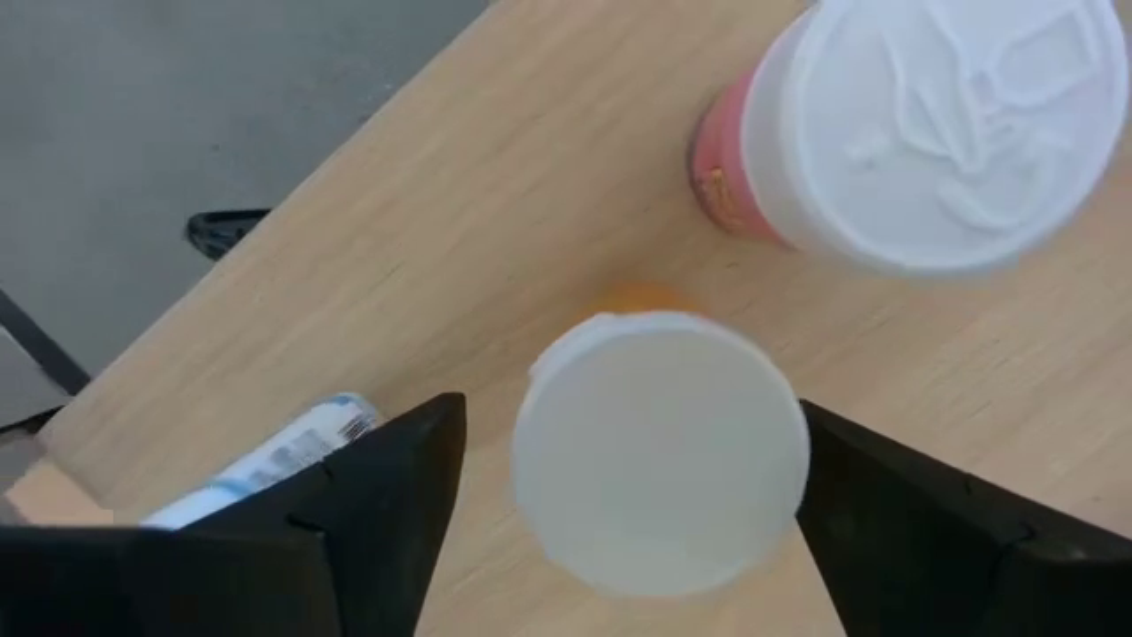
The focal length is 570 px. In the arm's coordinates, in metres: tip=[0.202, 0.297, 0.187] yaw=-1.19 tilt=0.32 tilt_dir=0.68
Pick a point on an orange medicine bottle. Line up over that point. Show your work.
Orange medicine bottle: at (655, 452)
Going straight down, the gripper lands at: (623, 423)
Error right in the picture ≈ 0.005 m
Error up in the picture ≈ 0.002 m
Picture right, in the arm's axes = (cos(yaw), sin(yaw)) = (cos(-1.19), sin(-1.19)) = (0.372, -0.928)
Picture up, in the arm's axes = (-sin(yaw), cos(yaw)) = (0.928, 0.372)
Move = error right · picture right + error up · picture up = 0.005 · (0.372, -0.928) + 0.002 · (0.928, 0.372) = (0.004, -0.004) m
New position = tip + move = (0.202, 0.297) + (0.004, -0.004) = (0.206, 0.293) m
Length of the move = √(0.004² + (-0.004)²) = 0.006 m
Already lined up (within 0.02 m)? 0.006 < 0.02, so yes
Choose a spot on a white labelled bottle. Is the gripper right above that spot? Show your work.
White labelled bottle: at (266, 462)
Going straight down, the gripper lands at: (623, 423)
Error right in the picture ≈ -0.069 m
Error up in the picture ≈ -0.007 m
Picture right, in the arm's axes = (cos(yaw), sin(yaw)) = (cos(-1.19), sin(-1.19)) = (0.372, -0.928)
Picture up, in the arm's axes = (-sin(yaw), cos(yaw)) = (0.928, 0.372)
Move = error right · picture right + error up · picture up = -0.069 · (0.372, -0.928) + (-0.007) · (0.928, 0.372) = (-0.032, 0.061) m
New position = tip + move = (0.202, 0.297) + (-0.032, 0.061) = (0.170, 0.358) m
Length of the move = √((-0.032)² + 0.061²) = 0.069 m
Lined up (within 0.02 m)? 0.069 ≥ 0.02, so no
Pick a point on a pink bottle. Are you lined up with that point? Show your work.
Pink bottle: at (922, 122)
Going straight down, the gripper lands at: (623, 423)
Error right in the picture ≈ 0.035 m
Error up in the picture ≈ 0.043 m
Picture right, in the arm's axes = (cos(yaw), sin(yaw)) = (cos(-1.19), sin(-1.19)) = (0.372, -0.928)
Picture up, in the arm's axes = (-sin(yaw), cos(yaw)) = (0.928, 0.372)
Move = error right · picture right + error up · picture up = 0.035 · (0.372, -0.928) + 0.043 · (0.928, 0.372) = (0.053, -0.016) m
New position = tip + move = (0.202, 0.297) + (0.053, -0.016) = (0.255, 0.281) m
Length of the move = √(0.053² + (-0.016)²) = 0.055 m
Lined up (within 0.02 m)? 0.055 ≥ 0.02, so no
